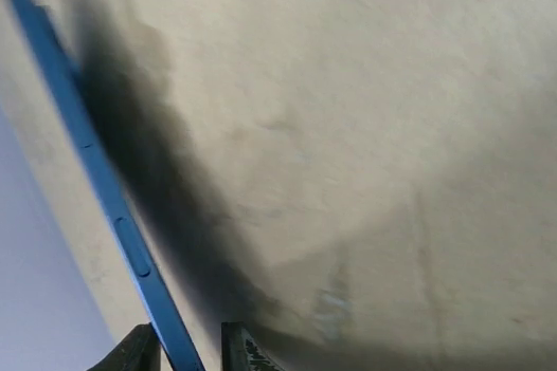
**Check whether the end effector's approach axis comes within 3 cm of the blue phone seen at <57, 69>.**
nope

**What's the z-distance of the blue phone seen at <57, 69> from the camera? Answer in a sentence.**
It's about 13.6 cm away.

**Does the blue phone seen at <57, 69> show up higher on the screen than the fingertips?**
Yep.

